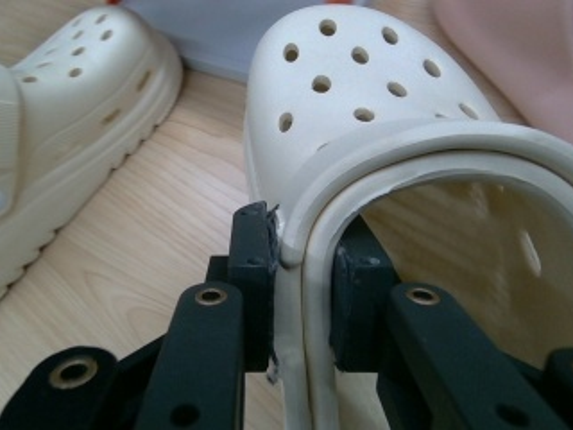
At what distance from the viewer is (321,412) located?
8.7 cm

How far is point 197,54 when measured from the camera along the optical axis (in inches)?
12.24

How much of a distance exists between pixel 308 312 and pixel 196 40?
0.981ft

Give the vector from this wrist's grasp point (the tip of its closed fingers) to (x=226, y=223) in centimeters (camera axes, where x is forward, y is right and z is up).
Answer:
(12.9, -3.9, 0.1)

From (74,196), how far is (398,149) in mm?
247

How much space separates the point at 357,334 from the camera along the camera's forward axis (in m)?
0.078

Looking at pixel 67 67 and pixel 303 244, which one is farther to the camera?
pixel 67 67

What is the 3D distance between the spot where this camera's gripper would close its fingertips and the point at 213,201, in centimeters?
14.8

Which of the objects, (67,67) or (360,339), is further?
(67,67)

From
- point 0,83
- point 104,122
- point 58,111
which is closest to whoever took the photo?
point 0,83

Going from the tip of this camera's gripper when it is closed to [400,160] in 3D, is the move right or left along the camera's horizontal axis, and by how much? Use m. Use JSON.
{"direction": "right", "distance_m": 0.023}

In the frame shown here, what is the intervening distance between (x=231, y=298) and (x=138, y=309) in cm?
17.9

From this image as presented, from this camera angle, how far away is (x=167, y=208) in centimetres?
25.7

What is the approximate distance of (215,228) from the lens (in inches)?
9.51

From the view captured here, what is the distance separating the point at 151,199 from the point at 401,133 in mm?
214

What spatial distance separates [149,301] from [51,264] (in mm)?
86

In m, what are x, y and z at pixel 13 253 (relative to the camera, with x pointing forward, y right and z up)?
(0.241, -0.177, -0.025)

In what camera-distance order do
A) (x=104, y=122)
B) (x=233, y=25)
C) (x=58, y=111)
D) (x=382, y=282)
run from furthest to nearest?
1. (x=233, y=25)
2. (x=104, y=122)
3. (x=58, y=111)
4. (x=382, y=282)

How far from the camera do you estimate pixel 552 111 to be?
207 mm

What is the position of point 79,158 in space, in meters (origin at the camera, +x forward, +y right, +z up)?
(0.255, -0.140, 0.038)

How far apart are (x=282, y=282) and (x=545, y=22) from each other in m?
0.204

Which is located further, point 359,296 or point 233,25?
point 233,25

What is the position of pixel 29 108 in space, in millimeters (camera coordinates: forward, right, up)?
(219, -151, 63)

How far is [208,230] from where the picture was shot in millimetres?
242

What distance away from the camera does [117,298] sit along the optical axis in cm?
23.3

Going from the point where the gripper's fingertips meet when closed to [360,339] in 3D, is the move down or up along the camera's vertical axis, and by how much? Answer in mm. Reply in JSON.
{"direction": "down", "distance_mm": 18}

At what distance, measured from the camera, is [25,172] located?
0.753 ft
